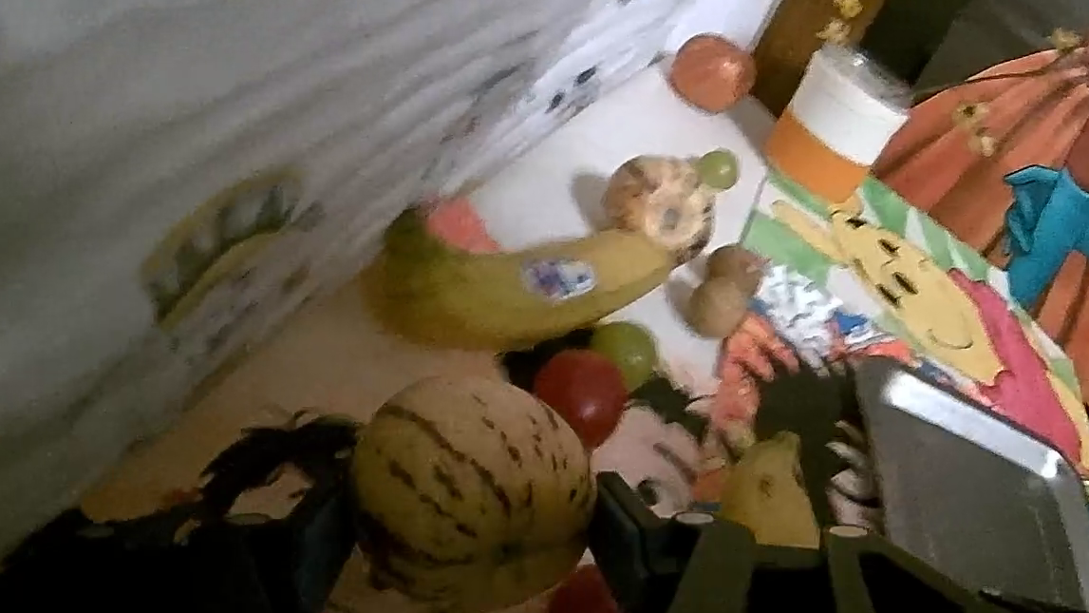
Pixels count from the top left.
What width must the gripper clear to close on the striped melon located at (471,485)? around 0.045 m
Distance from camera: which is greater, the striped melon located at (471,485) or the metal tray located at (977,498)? the metal tray
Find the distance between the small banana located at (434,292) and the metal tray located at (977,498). around 0.304 m
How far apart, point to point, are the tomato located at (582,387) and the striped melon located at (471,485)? around 0.103 m
